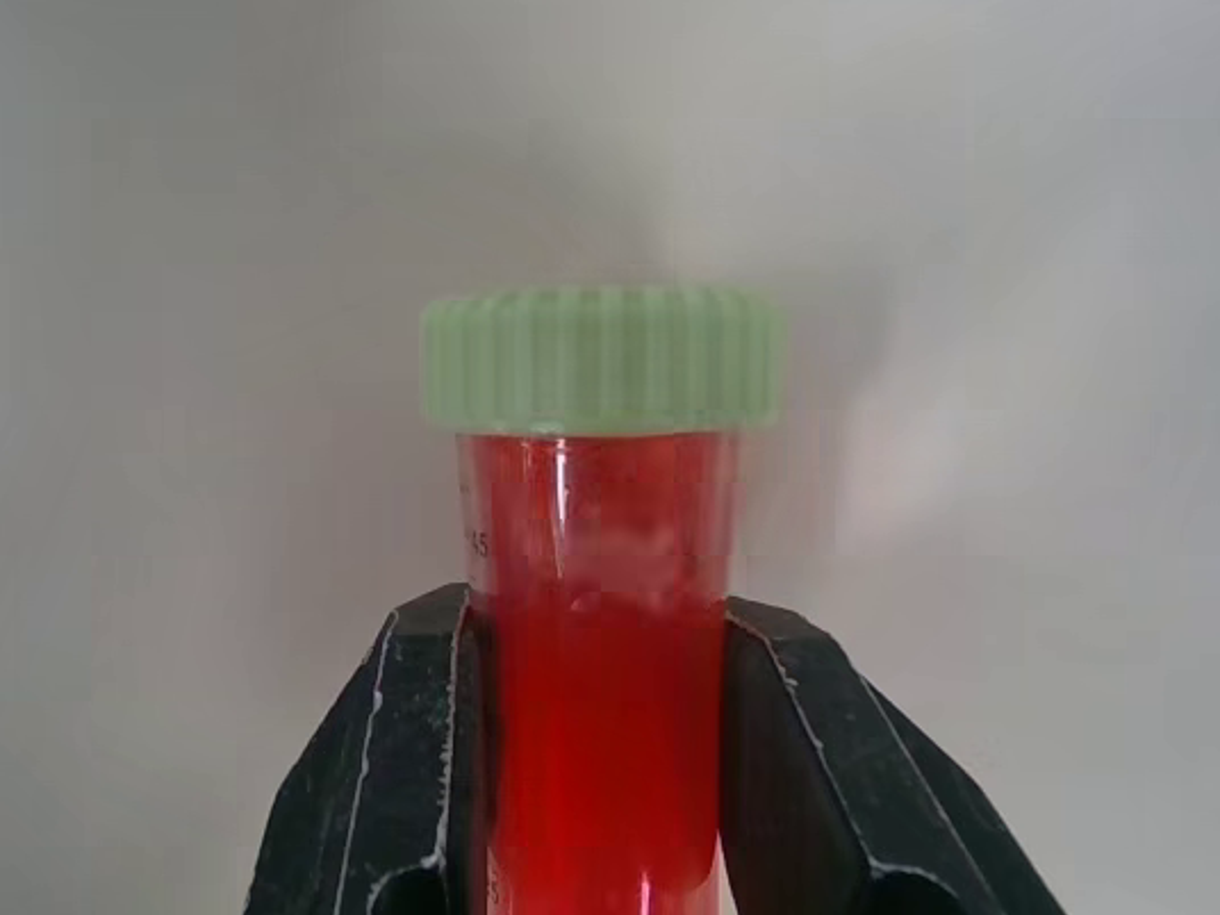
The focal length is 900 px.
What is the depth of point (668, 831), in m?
0.09
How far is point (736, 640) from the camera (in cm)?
8.4
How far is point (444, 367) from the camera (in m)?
0.08
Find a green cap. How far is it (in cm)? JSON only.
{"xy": [540, 360], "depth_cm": 7.4}
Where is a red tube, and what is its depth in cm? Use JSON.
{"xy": [597, 536], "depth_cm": 7.8}
